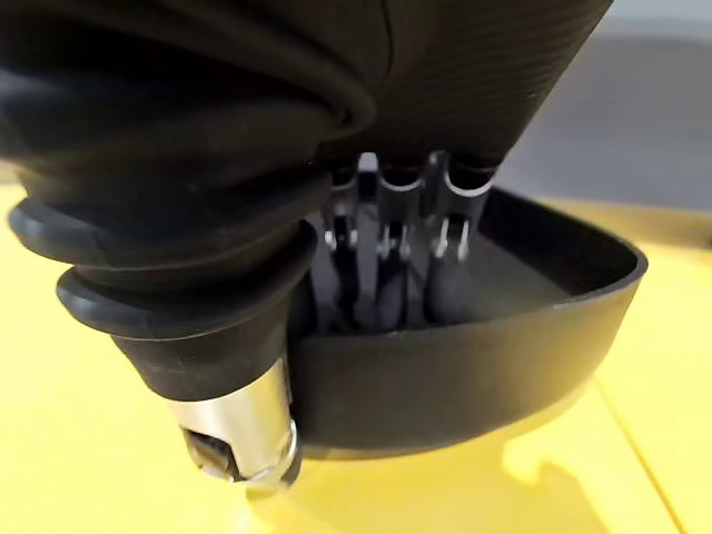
How far does point column 428, row 235 lie from the point of view of this shot?
5.5 in
How far does point column 293, row 158 lie from the point of view of this shot?
2.4 in
How far does point column 421, row 141 lie from the point of view of this shot?
3.5 in
How far does point column 444, row 279 lie from the point of view of this shot?
6.6 in
How far does point column 299, row 18 lie from the point of view of this shot?
1.8 in
